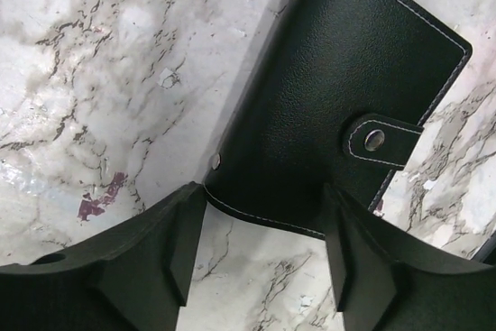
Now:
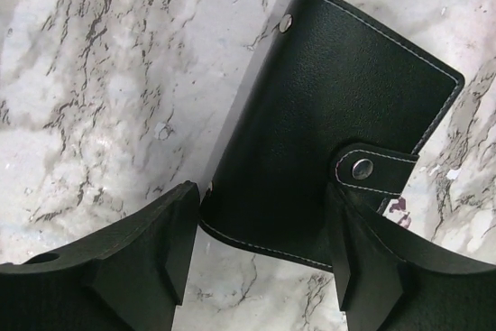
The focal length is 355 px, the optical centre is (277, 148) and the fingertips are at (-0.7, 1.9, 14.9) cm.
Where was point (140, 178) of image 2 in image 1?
[131, 124]
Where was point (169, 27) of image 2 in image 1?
out of view
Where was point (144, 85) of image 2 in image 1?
[161, 24]
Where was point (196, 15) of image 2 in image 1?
out of view
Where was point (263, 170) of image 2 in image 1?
[270, 139]
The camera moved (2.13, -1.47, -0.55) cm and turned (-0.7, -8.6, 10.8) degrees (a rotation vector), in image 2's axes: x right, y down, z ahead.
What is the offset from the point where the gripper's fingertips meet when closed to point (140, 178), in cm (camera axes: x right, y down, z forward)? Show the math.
Match in image 1: (131, 124)
Lens distortion: small
With the camera's turn undone = (131, 124) rotated by (0.7, 8.6, -10.8) degrees = (188, 143)
Disparity in x = 188 - 140 = 48 px
Pixels from centre = 188 - 277 = -89 px
Depth = (focal length * move right - pixels from centre * move ahead) / disparity = (355 * 2.13 - (-89) * (-0.55)) / 48 = (756.15 - 48.95) / 48 = 707.2 / 48 = 14.7 cm
Right of the camera = (x - centre x) * depth / focal length = (140 - 277) * 14.7 / 355 = -5.7 cm
Down from the camera = (y - centre y) * depth / focal length = (178 - 148) * 14.7 / 355 = 1.2 cm
From the fingertips = (right, down, depth) - fingertips = (-5.7, 1.2, 14.7) - (-0.7, 1.9, 14.9) = (-5.0, -0.7, -0.2) cm
Would closing now pinch that exact spot? no
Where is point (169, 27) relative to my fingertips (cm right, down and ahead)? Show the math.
Match in image 1: out of view, so can't triangulate
Depth ~ 13.4 cm
Right of the camera = (x - centre x) * depth / focal length = (169 - 277) * 13.4 / 355 = -4.1 cm
Down from the camera = (y - centre y) * depth / focal length = (27 - 148) * 13.4 / 355 = -4.6 cm
From the fingertips = (right, down, depth) - fingertips = (-4.1, -4.6, 13.4) - (-0.7, 1.9, 14.9) = (-3.4, -6.5, -1.5) cm
Would closing now pinch that exact spot? no
